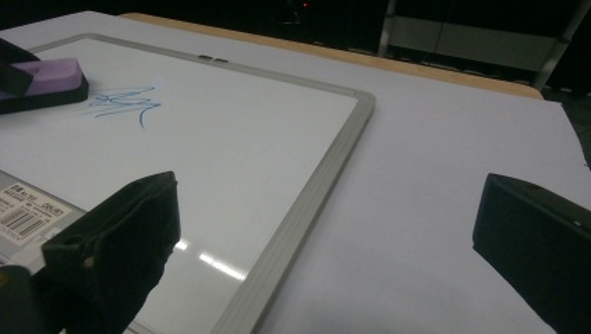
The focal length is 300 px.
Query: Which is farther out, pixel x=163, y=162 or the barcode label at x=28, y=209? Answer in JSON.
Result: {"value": "pixel x=163, y=162"}
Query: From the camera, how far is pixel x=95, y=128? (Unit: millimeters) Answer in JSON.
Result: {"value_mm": 269}
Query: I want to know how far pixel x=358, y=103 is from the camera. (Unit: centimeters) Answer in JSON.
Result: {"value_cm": 30.8}
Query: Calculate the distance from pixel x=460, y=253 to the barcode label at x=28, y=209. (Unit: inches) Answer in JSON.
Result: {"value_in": 10.6}
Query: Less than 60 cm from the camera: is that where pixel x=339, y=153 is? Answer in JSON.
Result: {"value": true}
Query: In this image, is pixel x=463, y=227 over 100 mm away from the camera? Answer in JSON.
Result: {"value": true}
